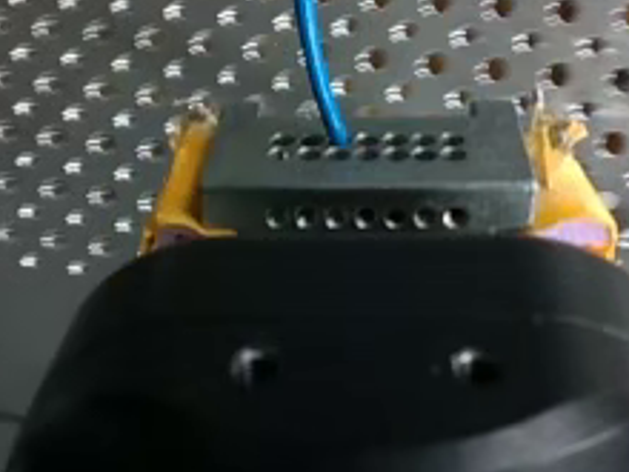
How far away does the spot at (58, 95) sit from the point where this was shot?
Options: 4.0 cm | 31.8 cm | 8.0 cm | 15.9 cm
31.8 cm
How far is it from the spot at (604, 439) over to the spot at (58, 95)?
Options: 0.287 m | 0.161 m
0.287 m
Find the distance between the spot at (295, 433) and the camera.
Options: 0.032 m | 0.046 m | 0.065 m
0.065 m
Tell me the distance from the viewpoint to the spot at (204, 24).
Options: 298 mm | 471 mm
298 mm
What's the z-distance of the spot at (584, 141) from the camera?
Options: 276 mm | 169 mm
276 mm
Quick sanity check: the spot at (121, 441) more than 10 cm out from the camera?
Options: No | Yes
No
